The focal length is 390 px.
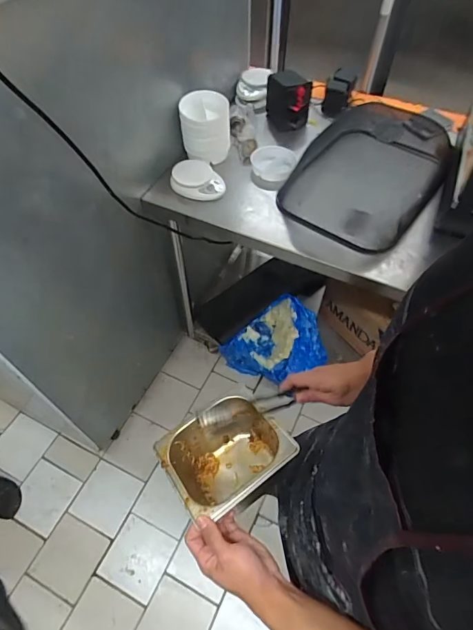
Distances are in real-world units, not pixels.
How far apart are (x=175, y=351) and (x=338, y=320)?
0.669m

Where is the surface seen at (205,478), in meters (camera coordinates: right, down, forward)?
(-0.052, 0.272, 0.650)

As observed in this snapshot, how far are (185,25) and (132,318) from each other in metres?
0.848

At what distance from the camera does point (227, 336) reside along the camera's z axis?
58.50 inches

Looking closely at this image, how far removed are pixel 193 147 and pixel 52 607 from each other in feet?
4.630

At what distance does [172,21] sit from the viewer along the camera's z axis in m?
0.936

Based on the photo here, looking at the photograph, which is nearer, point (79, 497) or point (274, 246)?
point (274, 246)

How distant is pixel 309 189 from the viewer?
100.5cm

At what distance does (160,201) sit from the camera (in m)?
1.013

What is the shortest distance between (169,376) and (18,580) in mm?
797

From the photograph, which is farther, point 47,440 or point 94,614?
point 47,440

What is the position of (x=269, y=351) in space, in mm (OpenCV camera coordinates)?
(127, 137, 1479)

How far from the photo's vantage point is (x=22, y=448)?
58.22 inches

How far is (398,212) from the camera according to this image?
0.969 m

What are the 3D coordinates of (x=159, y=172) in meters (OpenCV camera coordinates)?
(-0.215, -0.399, 1.091)

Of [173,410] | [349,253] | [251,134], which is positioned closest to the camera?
[349,253]

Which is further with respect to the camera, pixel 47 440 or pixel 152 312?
pixel 47 440

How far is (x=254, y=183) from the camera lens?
102.7cm

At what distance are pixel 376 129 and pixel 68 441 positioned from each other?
4.795 ft

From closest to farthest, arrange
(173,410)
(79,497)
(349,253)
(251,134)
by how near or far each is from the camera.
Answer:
(349,253)
(251,134)
(79,497)
(173,410)

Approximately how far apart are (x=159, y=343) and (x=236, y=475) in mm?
956

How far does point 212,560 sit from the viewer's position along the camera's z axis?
491 mm

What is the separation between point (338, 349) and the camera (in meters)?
1.475
